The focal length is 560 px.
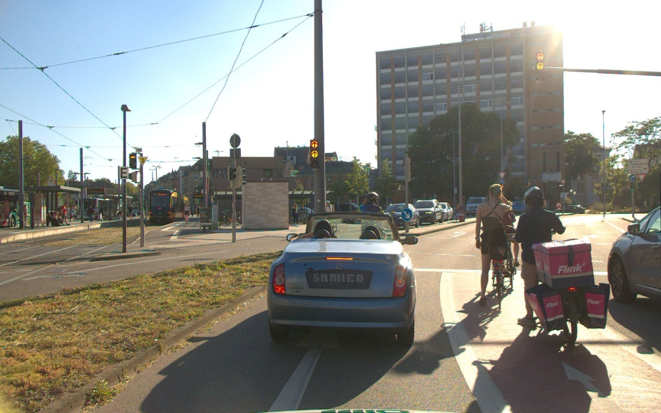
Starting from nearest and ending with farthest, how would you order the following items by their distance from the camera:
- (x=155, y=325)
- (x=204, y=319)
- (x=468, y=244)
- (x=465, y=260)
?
1. (x=155, y=325)
2. (x=204, y=319)
3. (x=465, y=260)
4. (x=468, y=244)

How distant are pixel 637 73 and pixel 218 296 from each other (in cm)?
1493

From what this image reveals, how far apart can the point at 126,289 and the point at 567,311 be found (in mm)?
6593

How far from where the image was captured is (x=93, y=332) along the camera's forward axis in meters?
6.19

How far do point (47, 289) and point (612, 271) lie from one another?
405 inches

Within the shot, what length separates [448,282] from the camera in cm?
1100

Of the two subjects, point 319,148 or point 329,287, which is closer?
point 329,287

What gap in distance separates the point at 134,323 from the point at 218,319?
3.73 ft

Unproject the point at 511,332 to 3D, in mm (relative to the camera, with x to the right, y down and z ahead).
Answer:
(2131, 1502, 6754)

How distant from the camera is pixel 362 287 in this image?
583cm

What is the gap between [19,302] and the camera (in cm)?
822

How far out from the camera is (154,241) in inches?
979

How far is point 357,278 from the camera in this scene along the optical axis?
5.88 metres

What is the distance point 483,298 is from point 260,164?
213 feet

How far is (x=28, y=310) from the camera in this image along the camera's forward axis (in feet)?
24.0

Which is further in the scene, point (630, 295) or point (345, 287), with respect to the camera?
point (630, 295)

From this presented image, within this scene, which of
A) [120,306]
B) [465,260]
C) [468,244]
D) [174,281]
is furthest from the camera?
[468,244]

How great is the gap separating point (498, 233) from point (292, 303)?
4162mm

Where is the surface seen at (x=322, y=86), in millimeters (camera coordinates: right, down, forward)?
(-390, -3307, 16510)

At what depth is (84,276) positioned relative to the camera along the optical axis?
1253 cm

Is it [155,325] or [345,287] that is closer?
[345,287]

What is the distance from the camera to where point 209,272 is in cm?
1091

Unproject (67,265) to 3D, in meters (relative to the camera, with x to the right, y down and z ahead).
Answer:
(-7.51, 1.67, 15.59)
